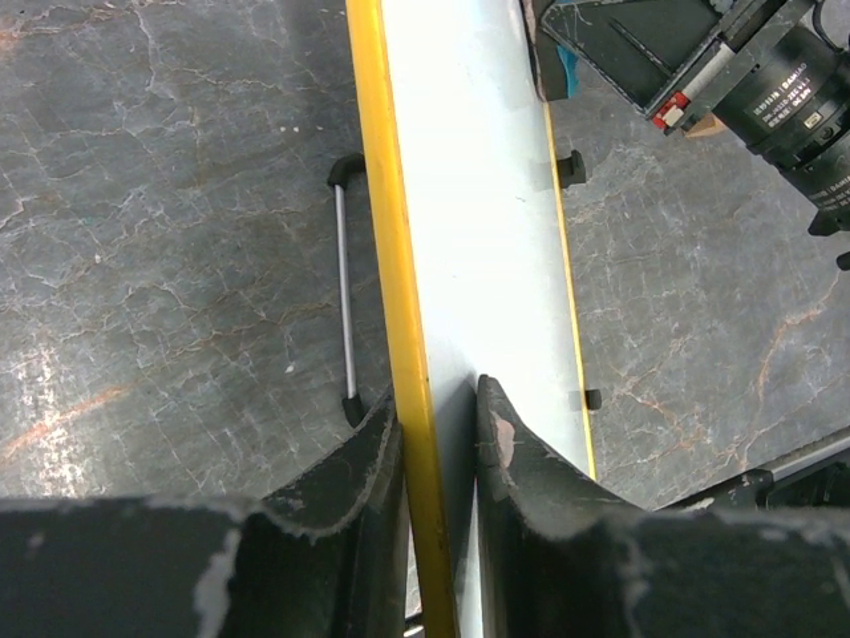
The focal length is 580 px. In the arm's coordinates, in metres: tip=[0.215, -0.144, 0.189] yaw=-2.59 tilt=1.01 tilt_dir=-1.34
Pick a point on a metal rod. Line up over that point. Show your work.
Metal rod: pixel (340, 205)
Spot straight below the gripper: (296, 371)
Error right in the image: about 0.024 m
Error up in the image: about 0.094 m
Image right, in the arm's axes = (cos(yaw), sin(yaw)) = (cos(-2.59), sin(-2.59)) = (-0.852, -0.524)
Image up, in the arm's axes = (-sin(yaw), cos(yaw)) = (0.524, -0.852)
Move = error right * image right + error up * image up = 0.024 * (-0.852, -0.524) + 0.094 * (0.524, -0.852) = (0.029, -0.093) m
New position = tip + move = (0.215, -0.144) + (0.029, -0.093) = (0.244, -0.237) m
Distance to move = sqrt(0.029^2 + (-0.093)^2) = 0.097 m
Lined up before moving (within 0.02 m)? 0.097 >= 0.02, so no
